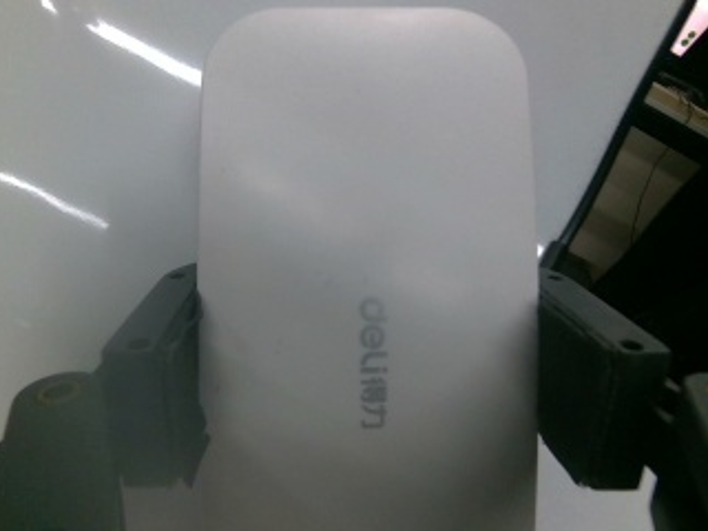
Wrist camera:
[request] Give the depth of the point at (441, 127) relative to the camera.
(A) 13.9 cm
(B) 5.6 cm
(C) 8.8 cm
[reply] C
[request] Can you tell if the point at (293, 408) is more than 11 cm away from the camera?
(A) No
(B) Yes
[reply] A
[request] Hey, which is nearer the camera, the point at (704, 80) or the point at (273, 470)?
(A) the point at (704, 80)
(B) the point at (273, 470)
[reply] B
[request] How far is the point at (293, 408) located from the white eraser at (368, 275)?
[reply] 2.6 cm
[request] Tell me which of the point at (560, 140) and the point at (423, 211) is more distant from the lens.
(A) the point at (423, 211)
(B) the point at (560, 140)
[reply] B
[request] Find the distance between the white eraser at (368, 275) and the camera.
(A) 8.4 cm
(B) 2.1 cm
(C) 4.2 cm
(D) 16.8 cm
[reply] A
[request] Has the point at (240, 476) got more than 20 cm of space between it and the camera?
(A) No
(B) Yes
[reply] A
